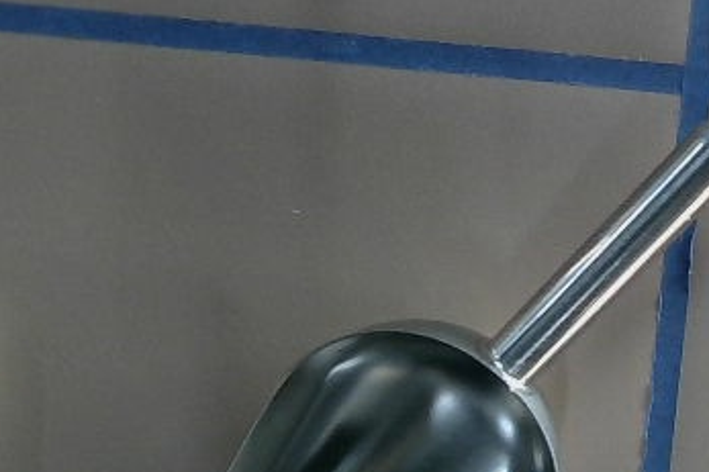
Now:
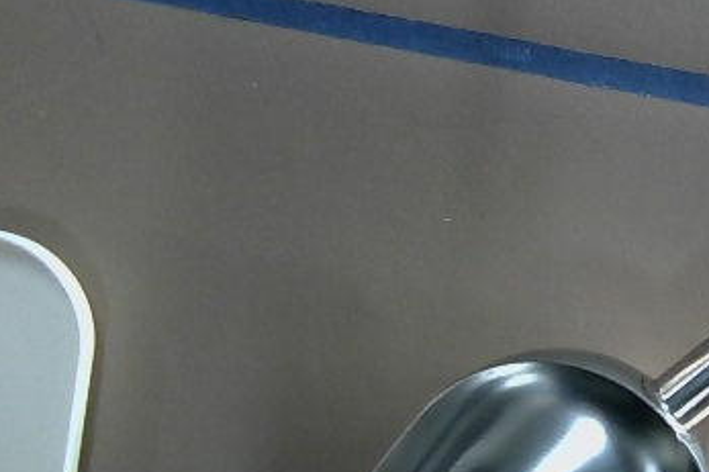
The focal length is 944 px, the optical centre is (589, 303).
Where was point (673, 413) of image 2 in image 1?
[507, 369]
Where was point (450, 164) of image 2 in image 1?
[293, 157]
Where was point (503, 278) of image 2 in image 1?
[356, 261]
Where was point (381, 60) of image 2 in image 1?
[216, 64]
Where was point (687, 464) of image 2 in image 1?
[529, 417]
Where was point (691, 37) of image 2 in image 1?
[507, 16]
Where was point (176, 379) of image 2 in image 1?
[55, 387]
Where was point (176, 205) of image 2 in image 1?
[37, 221]
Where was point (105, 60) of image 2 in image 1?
out of view
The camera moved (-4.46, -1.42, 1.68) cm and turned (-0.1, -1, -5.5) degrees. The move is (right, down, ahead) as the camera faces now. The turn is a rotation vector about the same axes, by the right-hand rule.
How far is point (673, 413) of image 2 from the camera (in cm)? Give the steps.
Match in image 1: (507, 369)
Lens distortion: small
Without the rotation = (507, 369) rotated by (0.1, 1, 5.5) degrees = (518, 360)
Parallax in x = 518 - 673 = -155 px
Pixels from centre = 518 - 589 = -71 px
Depth = (focal length * move right - pixels from centre * move ahead) / parallax = (944 * (-4.46) - (-71) * 1.68) / (-155) = (-4210.24 - (-119.28)) / (-155) = -4090.96 / (-155) = 26.4 cm
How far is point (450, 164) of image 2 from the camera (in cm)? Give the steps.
Match in image 1: (293, 157)
Lens distortion: small
Without the rotation = (293, 157) rotated by (0.1, 1, 5.5) degrees = (326, 129)
Parallax in x = 326 - 450 = -124 px
Pixels from centre = 326 - 589 = -263 px
Depth = (focal length * move right - pixels from centre * move ahead) / parallax = (944 * (-4.46) - (-263) * 1.68) / (-124) = (-4210.24 - (-441.84)) / (-124) = -3768.4 / (-124) = 30.4 cm
